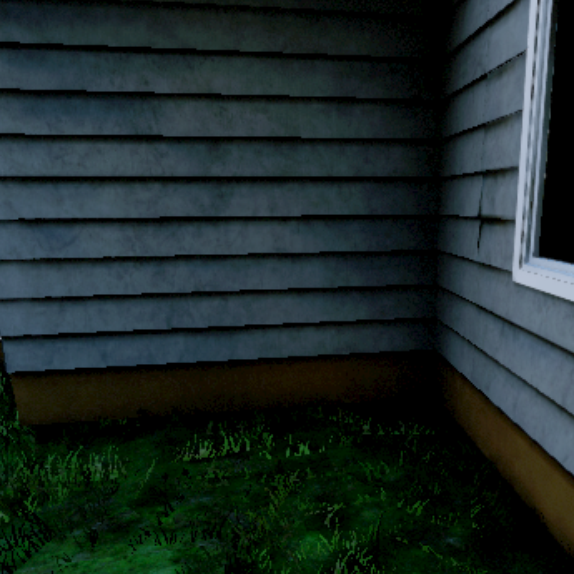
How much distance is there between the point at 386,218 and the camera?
12.4ft

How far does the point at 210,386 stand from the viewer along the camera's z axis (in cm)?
394

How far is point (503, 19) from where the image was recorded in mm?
2681

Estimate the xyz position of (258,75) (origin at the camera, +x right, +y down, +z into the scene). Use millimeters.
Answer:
(-142, -1315, 3621)

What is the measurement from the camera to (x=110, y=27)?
11.7ft

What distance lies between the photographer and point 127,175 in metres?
3.69

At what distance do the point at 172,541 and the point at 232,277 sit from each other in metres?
1.81

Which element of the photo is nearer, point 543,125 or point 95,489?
point 543,125

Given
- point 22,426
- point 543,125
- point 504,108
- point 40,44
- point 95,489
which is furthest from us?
point 22,426

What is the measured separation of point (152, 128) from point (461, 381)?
2564 millimetres

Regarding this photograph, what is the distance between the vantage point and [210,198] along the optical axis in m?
3.73

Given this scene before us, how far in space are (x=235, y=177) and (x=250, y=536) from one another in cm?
229

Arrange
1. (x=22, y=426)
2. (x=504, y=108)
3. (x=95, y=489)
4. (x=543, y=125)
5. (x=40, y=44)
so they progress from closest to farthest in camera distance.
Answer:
(x=543, y=125) < (x=504, y=108) < (x=95, y=489) < (x=40, y=44) < (x=22, y=426)

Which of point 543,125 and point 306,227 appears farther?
point 306,227

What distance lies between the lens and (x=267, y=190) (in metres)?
3.73

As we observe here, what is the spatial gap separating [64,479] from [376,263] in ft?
7.88

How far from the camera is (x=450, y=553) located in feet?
7.30

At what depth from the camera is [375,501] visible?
8.86 ft

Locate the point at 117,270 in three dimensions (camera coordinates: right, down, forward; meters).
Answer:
(-1.09, -0.08, 3.79)

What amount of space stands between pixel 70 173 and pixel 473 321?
2674mm

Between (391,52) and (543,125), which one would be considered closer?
(543,125)

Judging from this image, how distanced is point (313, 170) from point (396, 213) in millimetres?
643

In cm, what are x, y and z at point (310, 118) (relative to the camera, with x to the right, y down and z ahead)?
(19, -108, 366)
